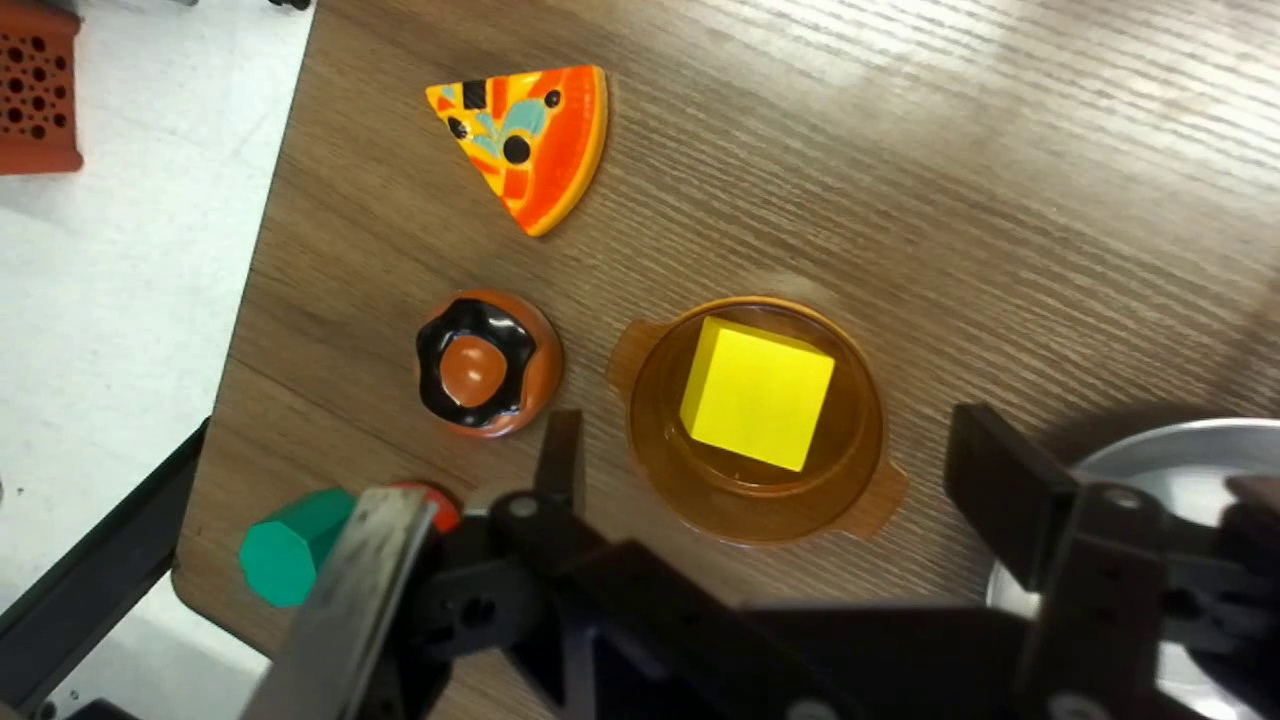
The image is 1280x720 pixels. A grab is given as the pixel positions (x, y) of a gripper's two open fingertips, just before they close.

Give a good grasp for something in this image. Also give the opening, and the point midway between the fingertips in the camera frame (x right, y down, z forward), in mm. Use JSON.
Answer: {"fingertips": [[525, 61], [546, 250]], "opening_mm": 70, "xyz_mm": [-38, -77, 278]}

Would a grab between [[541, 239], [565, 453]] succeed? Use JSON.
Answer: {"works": false, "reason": "slips"}

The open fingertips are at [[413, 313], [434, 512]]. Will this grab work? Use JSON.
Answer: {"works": false, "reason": "slips"}

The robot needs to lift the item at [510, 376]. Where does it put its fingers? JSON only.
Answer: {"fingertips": [[459, 268], [539, 446]]}

